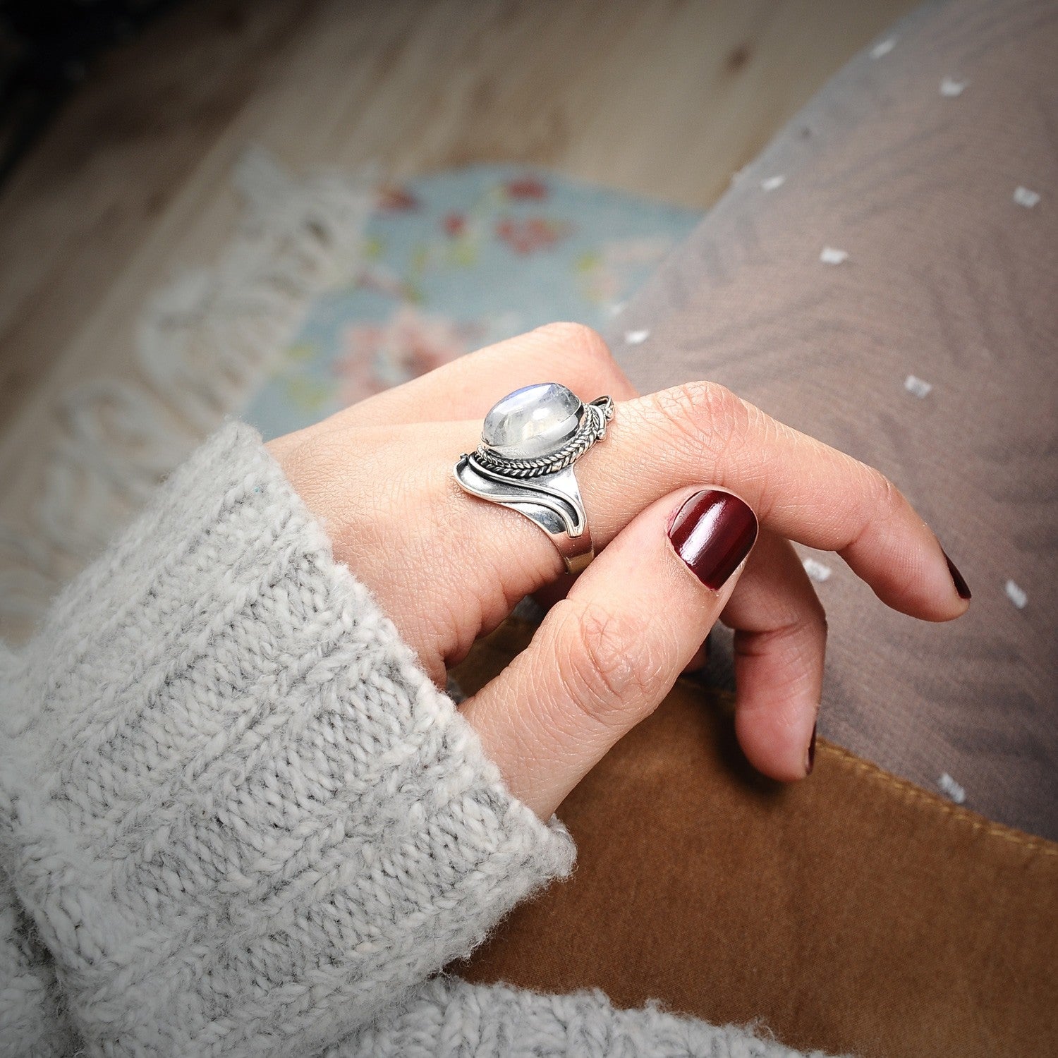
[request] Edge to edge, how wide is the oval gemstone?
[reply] Around 1.1 cm
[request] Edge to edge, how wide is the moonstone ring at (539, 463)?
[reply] Around 2.3 cm
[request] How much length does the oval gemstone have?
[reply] Around 1.6 cm
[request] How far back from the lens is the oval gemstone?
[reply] Around 18.9 cm
